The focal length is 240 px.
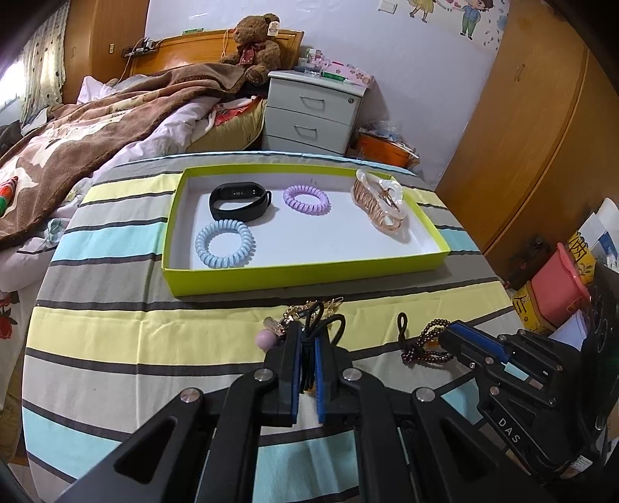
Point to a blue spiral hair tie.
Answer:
[225, 244]

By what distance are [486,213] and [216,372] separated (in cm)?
95.1

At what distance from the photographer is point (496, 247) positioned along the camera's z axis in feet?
2.048

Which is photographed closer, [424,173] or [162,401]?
[162,401]

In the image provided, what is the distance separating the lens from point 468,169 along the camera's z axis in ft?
2.900

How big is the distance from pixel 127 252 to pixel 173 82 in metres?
1.082

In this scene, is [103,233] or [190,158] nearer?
[103,233]

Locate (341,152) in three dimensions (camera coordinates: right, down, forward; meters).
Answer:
(0.150, -0.488, 0.934)

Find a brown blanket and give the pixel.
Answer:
(97, 116)

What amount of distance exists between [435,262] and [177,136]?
64.3cm

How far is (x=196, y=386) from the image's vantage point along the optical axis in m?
0.130

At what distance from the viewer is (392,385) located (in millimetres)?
157

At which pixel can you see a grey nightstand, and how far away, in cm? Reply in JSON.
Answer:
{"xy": [313, 112], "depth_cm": 82.3}

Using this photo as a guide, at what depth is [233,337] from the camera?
15.8 centimetres

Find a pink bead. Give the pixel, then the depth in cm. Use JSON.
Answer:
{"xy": [266, 341], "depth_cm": 15.1}

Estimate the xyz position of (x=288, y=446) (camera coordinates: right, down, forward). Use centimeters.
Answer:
(-1.1, 11.3, 11.8)

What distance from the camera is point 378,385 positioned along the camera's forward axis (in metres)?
0.073

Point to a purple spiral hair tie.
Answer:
[306, 199]

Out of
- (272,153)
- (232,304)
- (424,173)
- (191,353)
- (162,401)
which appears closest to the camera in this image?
(162,401)

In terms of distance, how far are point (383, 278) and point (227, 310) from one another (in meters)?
0.146

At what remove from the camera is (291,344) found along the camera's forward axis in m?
0.099

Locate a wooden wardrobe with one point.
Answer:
(542, 136)

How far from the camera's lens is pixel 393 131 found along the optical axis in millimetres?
1096
